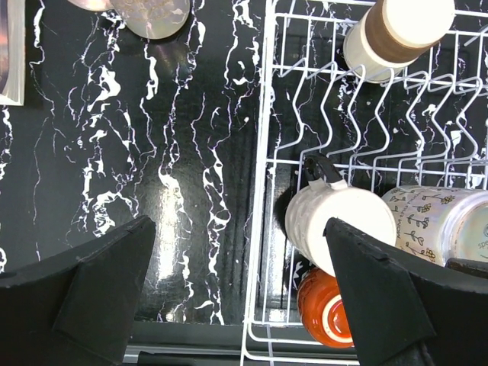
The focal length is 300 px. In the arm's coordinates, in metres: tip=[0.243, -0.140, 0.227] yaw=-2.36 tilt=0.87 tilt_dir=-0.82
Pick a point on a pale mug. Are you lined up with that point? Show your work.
Pale mug: at (435, 221)
Where the gripper would land if lowered straight down: (235, 201)
Gap right in the picture ~ 0.166 m
Gap up in the picture ~ -0.009 m
Picture right, in the arm's axes = (cos(yaw), sin(yaw)) = (cos(-2.36), sin(-2.36)) = (-0.710, -0.704)
Picture up, in the arm's axes = (-sin(yaw), cos(yaw)) = (0.704, -0.710)
Move = gap right * picture right + gap up * picture up = 0.166 * (-0.710, -0.704) + (-0.009) * (0.704, -0.710) = (-0.124, -0.110) m
Target = tip + move = (0.243, -0.140) + (-0.124, -0.110) = (0.119, -0.250) m
Distance to move = sqrt((-0.124)**2 + (-0.110)**2) = 0.166 m
Lined up (within 0.02 m)? 0.166 >= 0.02, so no
